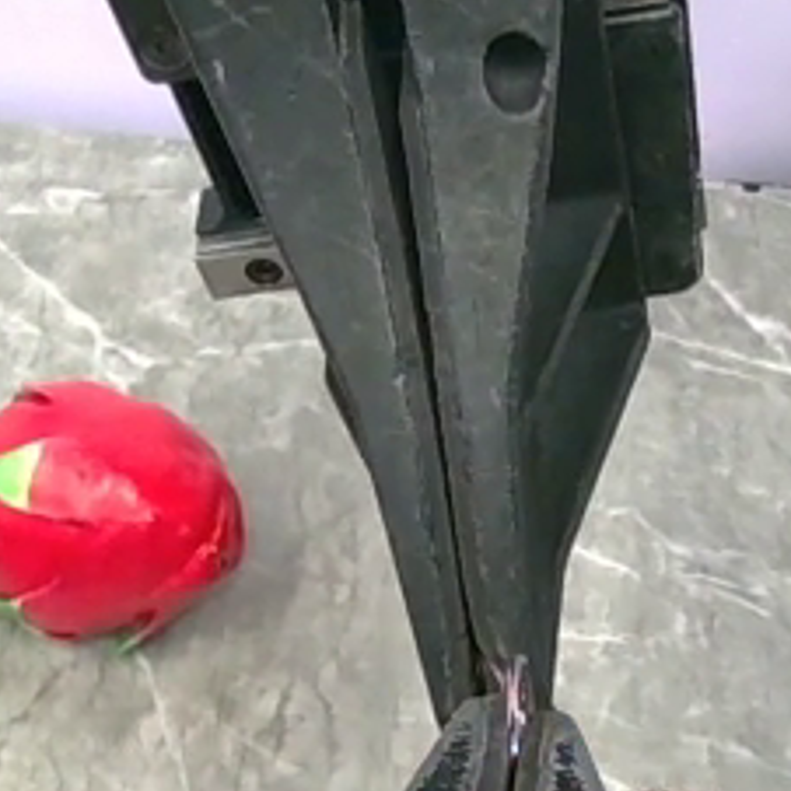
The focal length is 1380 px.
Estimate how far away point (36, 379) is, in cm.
62.8
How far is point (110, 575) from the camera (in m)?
0.48
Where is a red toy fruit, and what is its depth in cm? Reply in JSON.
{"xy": [82, 516], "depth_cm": 46.6}
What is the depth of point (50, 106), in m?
0.81
